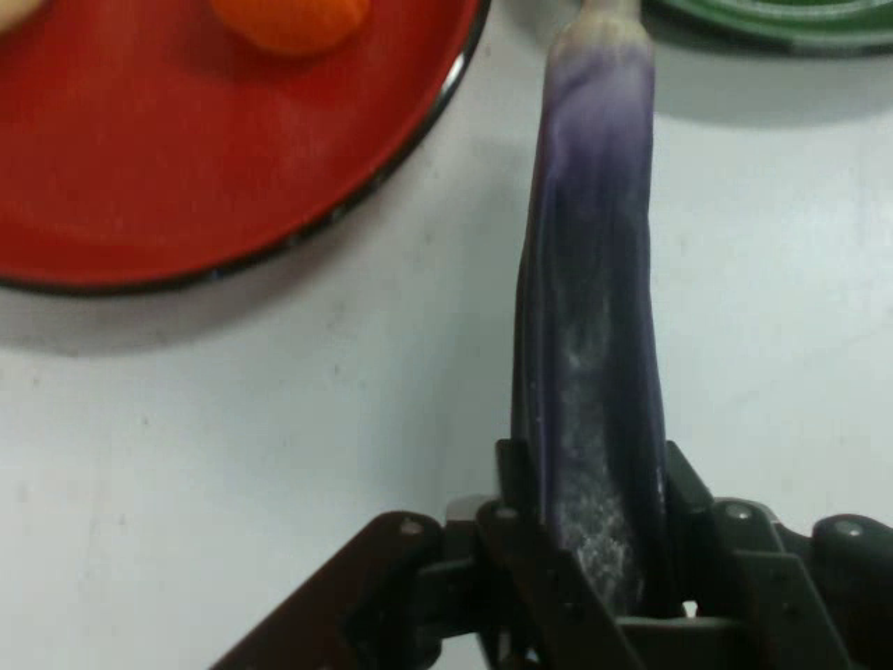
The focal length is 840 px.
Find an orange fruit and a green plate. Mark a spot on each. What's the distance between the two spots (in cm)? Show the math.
Orange fruit: pixel (283, 27), depth ≈ 28.1 cm
Green plate: pixel (798, 24), depth ≈ 27.0 cm
Offset across the image ≈ 16.5 cm
Depth offset = 28.1 − 27.0 = 1.1 cm
Total distance = √(offset across the image² + depth offset²) = √(16.5² + 1.1²) = 16.5 cm
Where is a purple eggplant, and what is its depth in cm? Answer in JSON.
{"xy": [588, 412], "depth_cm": 16.4}
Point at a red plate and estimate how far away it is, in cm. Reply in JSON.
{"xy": [172, 154], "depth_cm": 29.7}
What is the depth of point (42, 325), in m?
0.291
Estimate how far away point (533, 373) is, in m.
0.169
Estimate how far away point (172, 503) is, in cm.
27.5
